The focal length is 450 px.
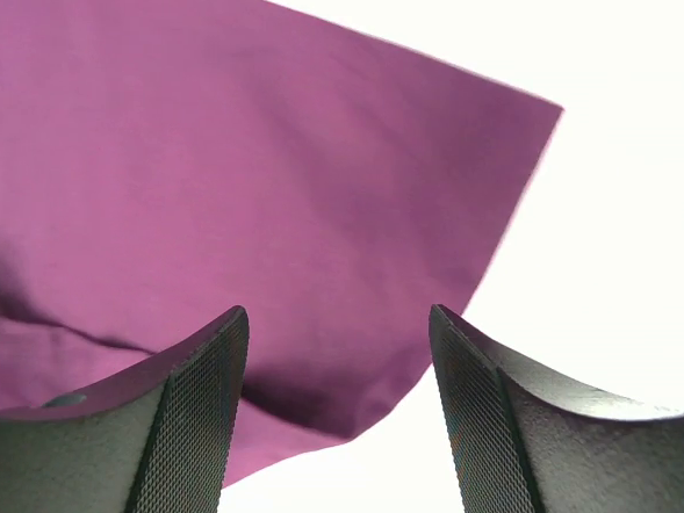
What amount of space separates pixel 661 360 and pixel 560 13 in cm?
13.5

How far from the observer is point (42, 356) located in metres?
0.284

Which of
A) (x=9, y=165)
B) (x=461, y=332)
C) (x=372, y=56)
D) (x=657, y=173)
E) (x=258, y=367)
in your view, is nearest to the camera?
(x=461, y=332)

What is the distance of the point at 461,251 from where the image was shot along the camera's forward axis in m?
0.188

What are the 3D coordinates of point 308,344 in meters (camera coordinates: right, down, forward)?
(-0.017, 0.044, 0.224)

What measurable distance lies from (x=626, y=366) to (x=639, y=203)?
0.064 m

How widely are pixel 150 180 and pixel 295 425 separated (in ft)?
0.480

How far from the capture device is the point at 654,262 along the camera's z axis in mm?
164

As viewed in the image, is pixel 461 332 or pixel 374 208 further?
pixel 374 208

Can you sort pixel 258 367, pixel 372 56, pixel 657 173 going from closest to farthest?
pixel 657 173 → pixel 372 56 → pixel 258 367

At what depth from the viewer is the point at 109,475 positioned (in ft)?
0.204

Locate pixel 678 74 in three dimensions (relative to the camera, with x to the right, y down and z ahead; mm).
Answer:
(114, -61, 150)

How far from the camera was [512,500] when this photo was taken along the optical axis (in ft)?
0.263

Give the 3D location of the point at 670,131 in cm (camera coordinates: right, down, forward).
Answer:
(11.4, -4.3, 15.4)

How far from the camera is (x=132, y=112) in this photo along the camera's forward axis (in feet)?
0.759

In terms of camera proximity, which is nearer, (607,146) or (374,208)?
(607,146)

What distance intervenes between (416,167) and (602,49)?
0.253 feet

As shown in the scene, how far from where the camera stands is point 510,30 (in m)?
0.165

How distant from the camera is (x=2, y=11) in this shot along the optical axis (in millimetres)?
247

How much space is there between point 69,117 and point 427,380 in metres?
0.237

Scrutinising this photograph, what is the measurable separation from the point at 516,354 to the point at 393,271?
10.1 cm

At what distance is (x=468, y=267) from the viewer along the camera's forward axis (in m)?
0.188

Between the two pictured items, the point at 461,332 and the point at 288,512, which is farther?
the point at 288,512
